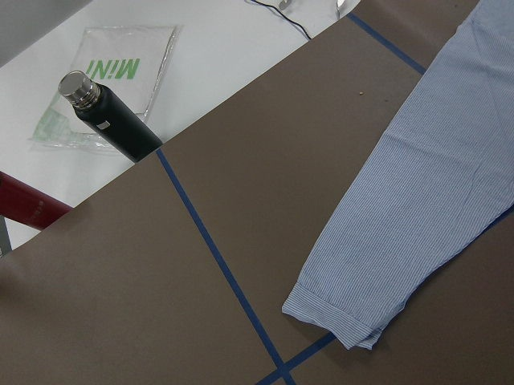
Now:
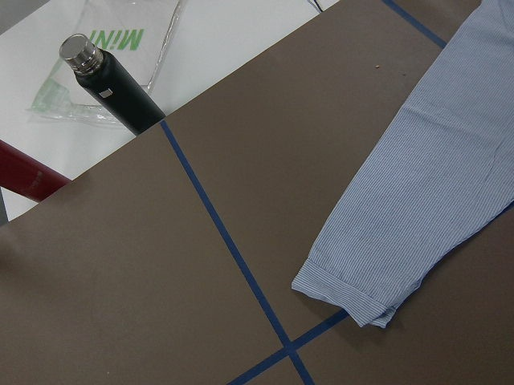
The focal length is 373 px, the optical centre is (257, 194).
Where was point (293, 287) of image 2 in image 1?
[284, 311]
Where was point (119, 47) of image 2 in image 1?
[116, 76]
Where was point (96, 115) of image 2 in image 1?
[96, 143]
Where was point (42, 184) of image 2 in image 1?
[44, 213]
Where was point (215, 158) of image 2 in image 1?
[208, 185]
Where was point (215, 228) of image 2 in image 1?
[209, 253]
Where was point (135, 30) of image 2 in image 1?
[131, 60]
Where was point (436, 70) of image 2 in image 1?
[416, 98]
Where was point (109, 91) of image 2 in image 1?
[107, 123]
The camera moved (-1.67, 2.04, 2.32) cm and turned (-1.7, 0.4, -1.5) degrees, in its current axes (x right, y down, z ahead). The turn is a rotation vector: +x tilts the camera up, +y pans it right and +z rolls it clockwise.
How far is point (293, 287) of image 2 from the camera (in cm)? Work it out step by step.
In image 1: (284, 311)
Lens distortion: small
Without the rotation = (284, 311) rotated by (1.7, -0.4, 1.5) degrees = (278, 300)
Disparity in x = 278 - 293 = -15 px
Pixels from centre = 278 - 257 = 21 px
Depth = (focal length * move right - pixels from centre * move ahead) / disparity = (373 * (-1.67) - 21 * 2.32) / (-15) = (-622.91 - 48.72) / (-15) = -671.63 / (-15) = 44.8 cm
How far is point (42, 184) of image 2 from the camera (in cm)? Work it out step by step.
In image 1: (44, 213)
Lens distortion: small
Without the rotation = (44, 213) rotated by (1.7, -0.4, 1.5) degrees = (40, 196)
Disparity in y = 196 - 184 = 12 px
Pixels from centre = 196 - 194 = 2 px
Depth = (focal length * move down - pixels from centre * move ahead) / disparity = (373 * 2.04 - 2 * 2.32) / 12 = (760.92 - 4.64) / 12 = 756.28 / 12 = 63.0 cm
